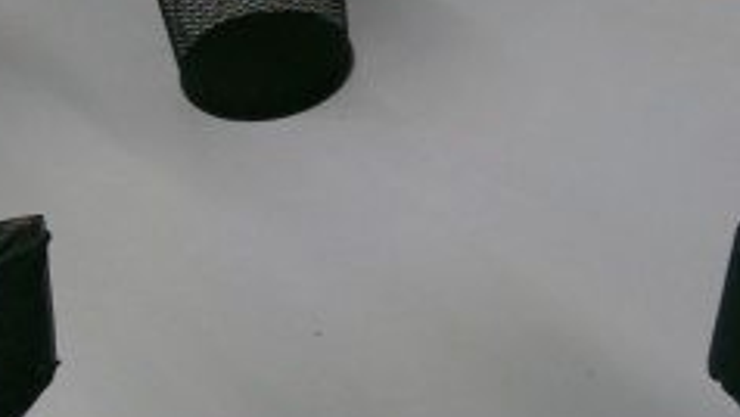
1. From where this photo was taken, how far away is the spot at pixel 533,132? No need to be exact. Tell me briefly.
In camera coordinates, the spot at pixel 533,132 has a depth of 28 cm.
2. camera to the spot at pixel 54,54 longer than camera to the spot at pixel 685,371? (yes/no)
Yes
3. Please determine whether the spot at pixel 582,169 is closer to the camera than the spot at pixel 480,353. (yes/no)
No
